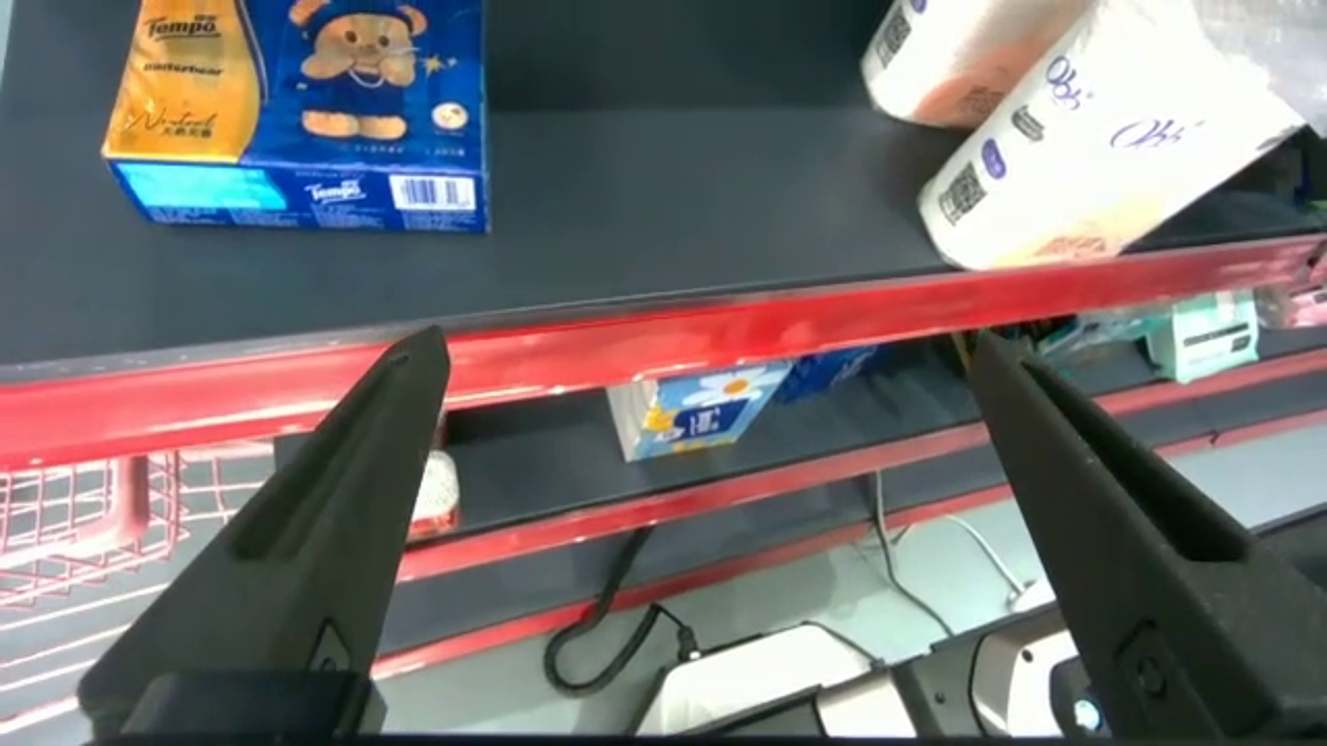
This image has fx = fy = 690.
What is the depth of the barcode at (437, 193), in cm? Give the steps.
True size ≈ 3.8 cm
Edge pixels: (392, 192), (473, 194)
Size in the image = sqrt((473 - 392)^2 + (194 - 192)^2) = 81 px
Distance from the camera = focal length * true size / size in the image = 690 * 3.8 / 81 = 32.4 cm
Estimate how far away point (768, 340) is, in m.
0.407
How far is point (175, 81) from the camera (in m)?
0.313
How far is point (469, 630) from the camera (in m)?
1.046
